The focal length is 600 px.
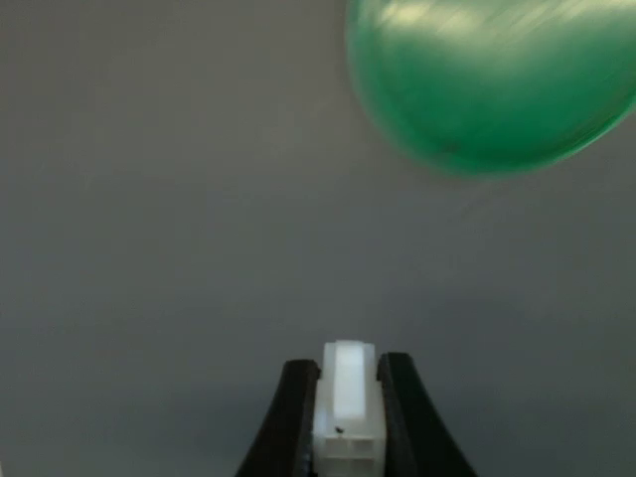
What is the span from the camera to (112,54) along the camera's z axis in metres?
0.21

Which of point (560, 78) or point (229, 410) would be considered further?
point (229, 410)

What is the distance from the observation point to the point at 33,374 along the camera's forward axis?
255 mm

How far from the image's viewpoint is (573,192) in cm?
18.8

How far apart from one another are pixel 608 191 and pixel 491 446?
9.6 centimetres

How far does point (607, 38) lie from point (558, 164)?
0.124 ft

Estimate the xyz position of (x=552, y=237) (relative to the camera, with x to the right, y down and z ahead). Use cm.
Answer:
(7.4, 0.0, 19.2)

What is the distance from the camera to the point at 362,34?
190mm

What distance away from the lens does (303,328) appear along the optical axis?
0.723 feet

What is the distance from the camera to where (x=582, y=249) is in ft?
0.63

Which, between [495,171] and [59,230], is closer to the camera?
[495,171]

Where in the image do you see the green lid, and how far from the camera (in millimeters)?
[491, 85], 184 millimeters

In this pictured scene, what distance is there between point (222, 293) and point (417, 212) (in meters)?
0.08

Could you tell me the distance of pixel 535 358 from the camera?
0.665ft

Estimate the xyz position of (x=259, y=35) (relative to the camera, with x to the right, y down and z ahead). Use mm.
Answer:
(-19, -67, 199)

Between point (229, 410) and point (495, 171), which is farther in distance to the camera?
point (229, 410)

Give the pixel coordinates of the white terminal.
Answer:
(346, 406)

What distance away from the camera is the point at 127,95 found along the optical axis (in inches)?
8.48

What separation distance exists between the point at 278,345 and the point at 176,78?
0.336ft
